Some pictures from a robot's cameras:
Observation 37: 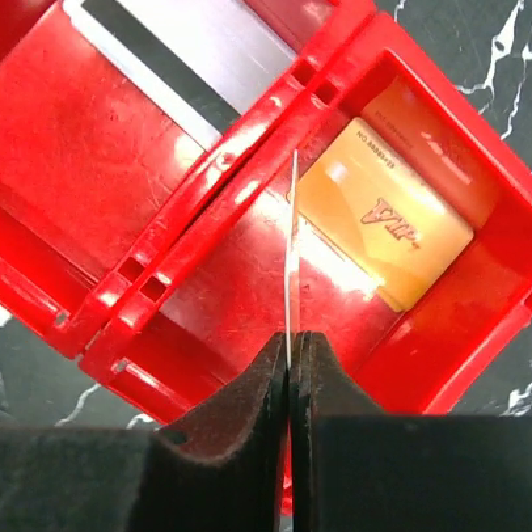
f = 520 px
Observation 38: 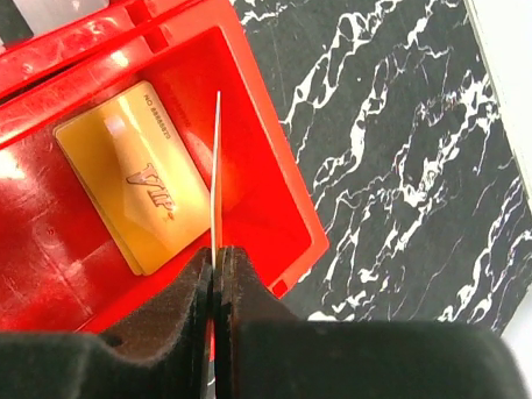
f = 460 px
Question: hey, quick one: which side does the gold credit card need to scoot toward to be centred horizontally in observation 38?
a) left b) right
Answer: b) right

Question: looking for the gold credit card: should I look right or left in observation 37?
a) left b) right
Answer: b) right

